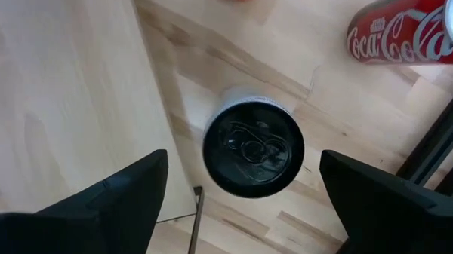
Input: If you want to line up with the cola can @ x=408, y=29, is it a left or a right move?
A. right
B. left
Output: A.
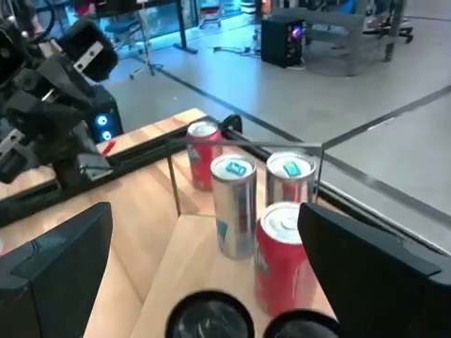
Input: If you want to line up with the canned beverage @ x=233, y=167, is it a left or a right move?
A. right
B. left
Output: A.
